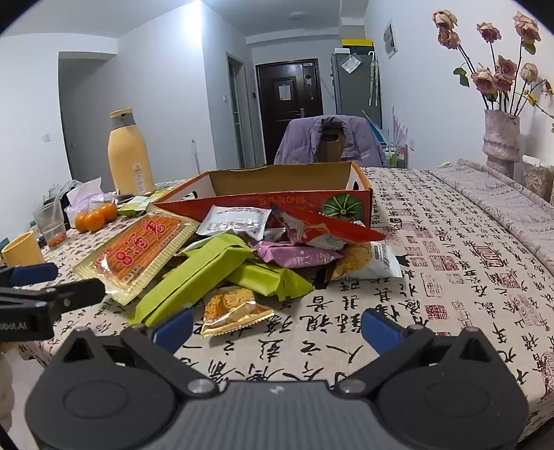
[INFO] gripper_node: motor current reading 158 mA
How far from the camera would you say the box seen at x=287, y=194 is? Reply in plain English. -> Roughly 1.1 feet from the viewpoint.
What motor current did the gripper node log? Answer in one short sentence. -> The gripper node logged a motor current of 158 mA.
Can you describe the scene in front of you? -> You are facing a table with a patterned cloth, where a number of colourful snack packets lie in front of a red box. A yellow bottle, some oranges and a vase of dried-looking flowers are also on the table. Behind it are a chair with a garment draped over it, white walls and a dark door.
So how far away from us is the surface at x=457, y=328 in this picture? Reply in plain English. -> 0.6 feet or so.
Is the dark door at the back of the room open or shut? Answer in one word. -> Shut
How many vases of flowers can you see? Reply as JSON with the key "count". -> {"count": 1}
